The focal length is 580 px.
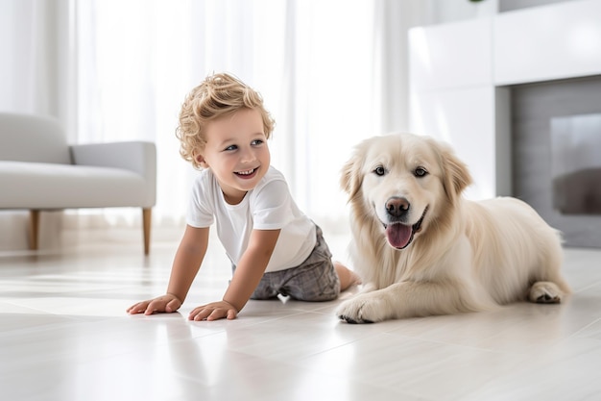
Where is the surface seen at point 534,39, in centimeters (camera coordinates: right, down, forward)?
(185, -127, 455)

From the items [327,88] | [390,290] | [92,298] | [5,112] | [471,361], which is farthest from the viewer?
[327,88]

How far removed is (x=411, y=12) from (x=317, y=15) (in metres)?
1.29

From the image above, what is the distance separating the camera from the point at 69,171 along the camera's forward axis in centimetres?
339

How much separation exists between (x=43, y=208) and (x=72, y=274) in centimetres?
78

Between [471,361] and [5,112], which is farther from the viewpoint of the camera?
[5,112]

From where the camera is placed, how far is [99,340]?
4.52ft

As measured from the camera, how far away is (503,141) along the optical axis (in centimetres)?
485

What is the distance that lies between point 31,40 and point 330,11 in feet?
9.48

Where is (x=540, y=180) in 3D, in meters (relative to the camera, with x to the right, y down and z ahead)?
(1.95, -0.16, 4.66)

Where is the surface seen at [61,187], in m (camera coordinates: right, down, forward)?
(-1.38, -0.07, 3.33)

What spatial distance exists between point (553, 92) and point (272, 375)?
4.24m

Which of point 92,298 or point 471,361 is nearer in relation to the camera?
point 471,361

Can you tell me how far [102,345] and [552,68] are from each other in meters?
4.18

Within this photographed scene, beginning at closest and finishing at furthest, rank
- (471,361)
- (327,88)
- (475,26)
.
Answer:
(471,361) → (475,26) → (327,88)

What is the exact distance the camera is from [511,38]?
184 inches

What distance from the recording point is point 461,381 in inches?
41.0

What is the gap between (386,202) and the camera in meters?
1.62

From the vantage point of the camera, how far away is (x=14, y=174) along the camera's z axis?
10.2 ft

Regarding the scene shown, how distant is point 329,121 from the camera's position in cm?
578

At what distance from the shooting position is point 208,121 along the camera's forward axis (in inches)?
64.2

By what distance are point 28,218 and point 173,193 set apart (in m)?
1.09

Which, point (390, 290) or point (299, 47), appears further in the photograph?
point (299, 47)
